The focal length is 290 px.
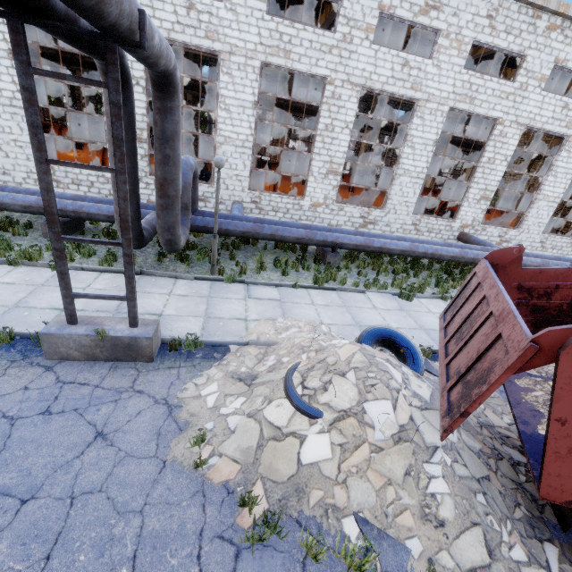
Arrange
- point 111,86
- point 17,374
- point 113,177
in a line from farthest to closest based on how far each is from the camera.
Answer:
point 113,177
point 17,374
point 111,86

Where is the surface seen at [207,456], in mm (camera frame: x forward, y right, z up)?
(3908, -1069, -2327)

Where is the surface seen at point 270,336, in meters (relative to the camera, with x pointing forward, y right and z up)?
(6.57, -0.36, -1.16)

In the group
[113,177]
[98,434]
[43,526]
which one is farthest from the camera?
[113,177]

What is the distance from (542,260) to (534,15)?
34.9ft

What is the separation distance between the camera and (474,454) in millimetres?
4375

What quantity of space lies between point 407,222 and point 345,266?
22.6 ft

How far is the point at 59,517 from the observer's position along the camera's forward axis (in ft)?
10.2

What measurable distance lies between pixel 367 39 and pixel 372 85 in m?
1.62

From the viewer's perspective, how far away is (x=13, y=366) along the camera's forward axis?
4762 millimetres

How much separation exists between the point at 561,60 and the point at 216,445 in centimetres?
2105

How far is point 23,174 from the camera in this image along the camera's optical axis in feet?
40.4

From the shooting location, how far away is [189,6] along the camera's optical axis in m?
10.7

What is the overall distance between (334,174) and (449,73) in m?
6.54

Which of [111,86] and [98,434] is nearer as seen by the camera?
[111,86]

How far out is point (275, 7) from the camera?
1691 cm

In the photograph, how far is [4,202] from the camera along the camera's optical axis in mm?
8805

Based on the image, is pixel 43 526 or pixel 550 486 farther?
pixel 43 526

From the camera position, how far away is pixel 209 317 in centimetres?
695

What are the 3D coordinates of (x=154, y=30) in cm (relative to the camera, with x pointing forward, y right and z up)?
(407, -188, 363)

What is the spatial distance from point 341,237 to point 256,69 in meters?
7.89

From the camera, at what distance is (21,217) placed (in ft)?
35.4

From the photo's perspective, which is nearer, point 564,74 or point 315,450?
point 315,450
